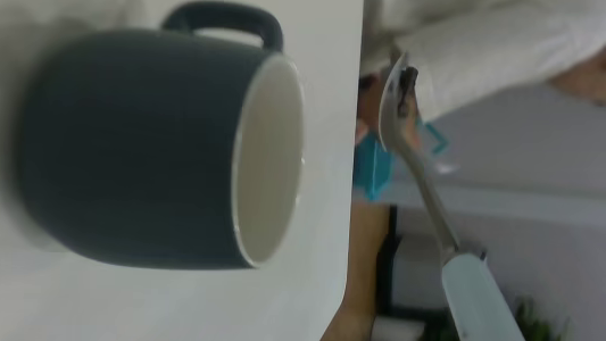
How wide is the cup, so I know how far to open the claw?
11.8 centimeters

